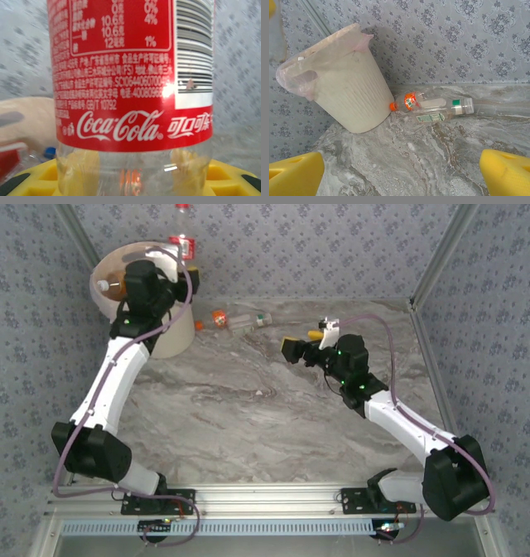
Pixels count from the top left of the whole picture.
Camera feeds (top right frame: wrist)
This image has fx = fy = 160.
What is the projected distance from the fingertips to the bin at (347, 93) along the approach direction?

35 cm

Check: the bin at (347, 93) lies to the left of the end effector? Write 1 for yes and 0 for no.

1

